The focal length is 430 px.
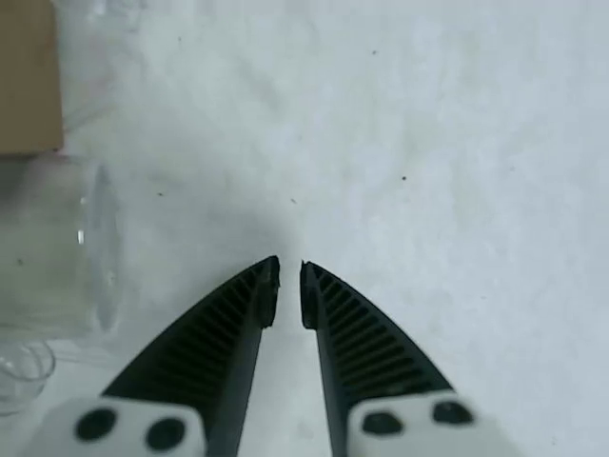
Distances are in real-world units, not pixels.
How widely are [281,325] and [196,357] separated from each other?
49 millimetres

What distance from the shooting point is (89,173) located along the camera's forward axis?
120 mm

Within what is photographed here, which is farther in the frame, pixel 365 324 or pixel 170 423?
pixel 365 324

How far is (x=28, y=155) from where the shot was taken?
115mm

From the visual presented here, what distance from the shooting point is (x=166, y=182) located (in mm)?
124

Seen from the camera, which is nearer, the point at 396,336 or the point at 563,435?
the point at 396,336

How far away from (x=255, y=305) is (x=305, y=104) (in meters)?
0.060

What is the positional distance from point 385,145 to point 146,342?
0.095 m

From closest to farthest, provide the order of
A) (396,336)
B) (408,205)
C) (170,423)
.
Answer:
1. (170,423)
2. (396,336)
3. (408,205)

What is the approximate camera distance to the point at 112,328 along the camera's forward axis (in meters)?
0.129

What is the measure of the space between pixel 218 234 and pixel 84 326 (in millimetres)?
47

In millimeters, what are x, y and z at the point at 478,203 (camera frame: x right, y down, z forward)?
(54, -8, 142)

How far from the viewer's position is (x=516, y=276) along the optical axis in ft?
0.488

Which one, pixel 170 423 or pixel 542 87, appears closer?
pixel 170 423

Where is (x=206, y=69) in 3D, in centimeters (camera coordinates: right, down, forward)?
(-3.0, -4.5, 12.1)

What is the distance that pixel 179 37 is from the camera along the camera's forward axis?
11.9 centimetres

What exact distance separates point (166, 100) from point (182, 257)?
4.5 centimetres

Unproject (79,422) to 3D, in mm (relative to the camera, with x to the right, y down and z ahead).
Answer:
(-39, 32, 72)

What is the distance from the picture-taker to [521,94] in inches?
5.42

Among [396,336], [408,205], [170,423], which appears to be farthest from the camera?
[408,205]

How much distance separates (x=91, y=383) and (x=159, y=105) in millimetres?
85

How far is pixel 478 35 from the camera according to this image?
13.2cm

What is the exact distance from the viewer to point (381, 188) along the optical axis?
0.135 meters
